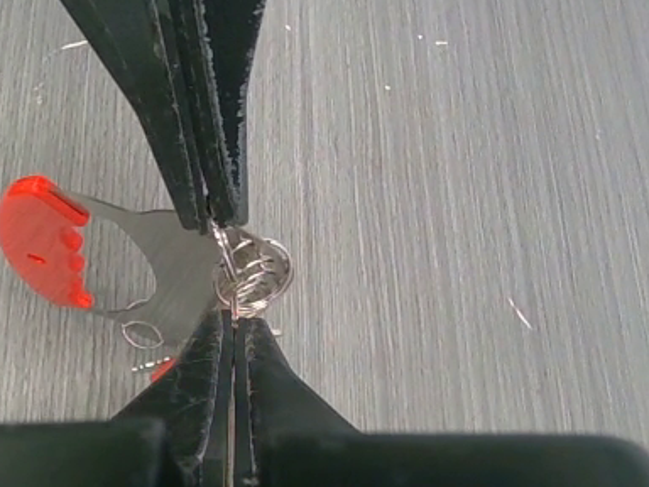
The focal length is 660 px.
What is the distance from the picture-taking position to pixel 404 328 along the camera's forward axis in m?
0.37

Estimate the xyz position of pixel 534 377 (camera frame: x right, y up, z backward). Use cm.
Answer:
(12.3, -7.9, -40.3)

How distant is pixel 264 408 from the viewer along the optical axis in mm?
90

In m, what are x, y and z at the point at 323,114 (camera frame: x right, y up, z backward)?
(-0.001, 0.074, -0.386)

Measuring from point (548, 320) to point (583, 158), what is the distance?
0.449 ft

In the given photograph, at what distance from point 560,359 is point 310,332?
174mm

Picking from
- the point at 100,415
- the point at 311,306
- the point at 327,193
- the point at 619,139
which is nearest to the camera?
the point at 100,415

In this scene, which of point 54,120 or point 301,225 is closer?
point 54,120

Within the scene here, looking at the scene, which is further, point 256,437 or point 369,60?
point 369,60

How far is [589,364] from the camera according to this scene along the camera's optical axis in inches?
16.93

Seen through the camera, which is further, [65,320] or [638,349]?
[638,349]

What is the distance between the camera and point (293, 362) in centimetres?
32.6

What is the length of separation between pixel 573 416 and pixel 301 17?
0.947 ft

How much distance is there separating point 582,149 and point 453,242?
6.14 inches

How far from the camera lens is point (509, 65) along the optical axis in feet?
1.60

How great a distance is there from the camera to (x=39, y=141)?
29.5 centimetres

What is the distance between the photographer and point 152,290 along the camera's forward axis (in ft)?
0.98

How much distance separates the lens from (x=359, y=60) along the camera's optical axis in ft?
1.36

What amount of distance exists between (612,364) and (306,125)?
9.78 inches

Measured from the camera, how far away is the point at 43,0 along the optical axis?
31.8cm

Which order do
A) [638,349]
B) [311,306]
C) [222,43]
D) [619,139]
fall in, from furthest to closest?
1. [619,139]
2. [638,349]
3. [311,306]
4. [222,43]

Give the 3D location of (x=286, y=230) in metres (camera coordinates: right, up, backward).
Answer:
(-0.020, 0.007, -0.348)

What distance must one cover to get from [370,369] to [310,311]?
0.04 meters
